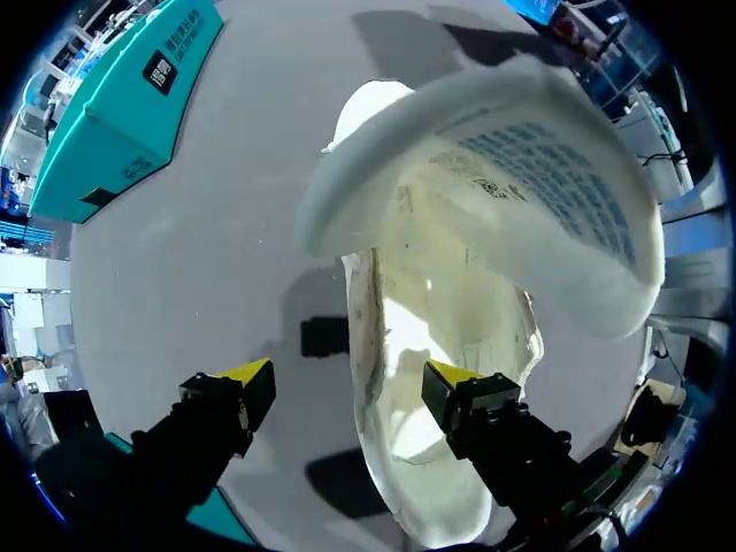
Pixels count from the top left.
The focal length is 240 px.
> How far is the surface at 206,175 from where the picture was taken, in cm?
19.1 cm.
> What's the camera's distance to the surface at 228,236, in cm?
18.6 cm.
> Checking: how far is the surface at 244,114 from my camera right now, in cm?
19.3 cm.
> Please give distance of the surface at 288,426 from the surface at 206,175. Measure in cm.
24.7 cm.
> Any idea how far the surface at 228,236 is from the surface at 413,323, in cm?
16.6 cm.
> Please tell me whether the surface at 413,323 or the surface at 225,112 is farther from the camera.
The surface at 225,112.
